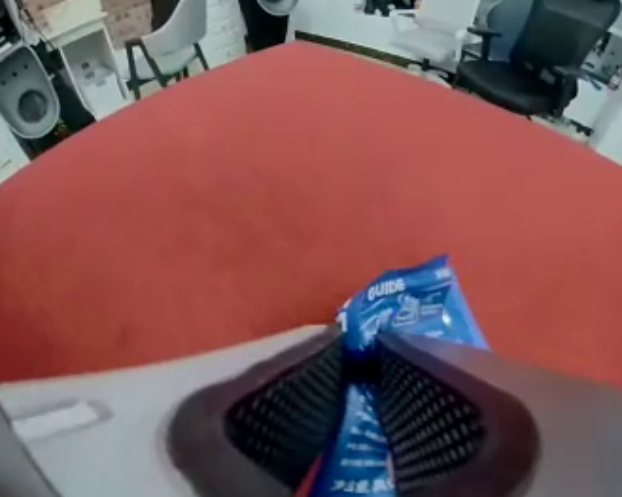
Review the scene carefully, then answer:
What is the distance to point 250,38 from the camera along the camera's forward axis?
5.908 feet

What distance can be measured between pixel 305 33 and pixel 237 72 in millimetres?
2958

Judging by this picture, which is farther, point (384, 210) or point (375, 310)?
point (384, 210)

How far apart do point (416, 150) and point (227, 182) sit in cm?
17.4

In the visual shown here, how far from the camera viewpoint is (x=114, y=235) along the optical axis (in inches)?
8.32

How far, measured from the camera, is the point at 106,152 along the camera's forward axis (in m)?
0.276

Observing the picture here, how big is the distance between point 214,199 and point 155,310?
0.095 m

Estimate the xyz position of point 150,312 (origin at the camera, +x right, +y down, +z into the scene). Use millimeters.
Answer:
(-101, 42, 175)

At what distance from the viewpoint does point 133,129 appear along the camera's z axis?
0.971ft

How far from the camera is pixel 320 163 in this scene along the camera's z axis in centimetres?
24.1

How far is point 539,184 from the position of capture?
0.207 metres

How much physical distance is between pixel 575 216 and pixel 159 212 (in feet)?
1.146

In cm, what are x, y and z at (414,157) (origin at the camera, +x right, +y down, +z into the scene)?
(9.4, -8.1, 23.8)

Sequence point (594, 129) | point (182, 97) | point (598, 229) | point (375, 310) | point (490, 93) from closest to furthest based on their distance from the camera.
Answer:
point (375, 310)
point (598, 229)
point (182, 97)
point (490, 93)
point (594, 129)

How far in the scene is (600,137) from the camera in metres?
1.246

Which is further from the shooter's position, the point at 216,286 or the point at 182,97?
the point at 182,97

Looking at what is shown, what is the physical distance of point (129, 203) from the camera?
229 millimetres

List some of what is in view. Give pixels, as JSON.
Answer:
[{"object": "crumpled blue wrapper", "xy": [399, 305]}]
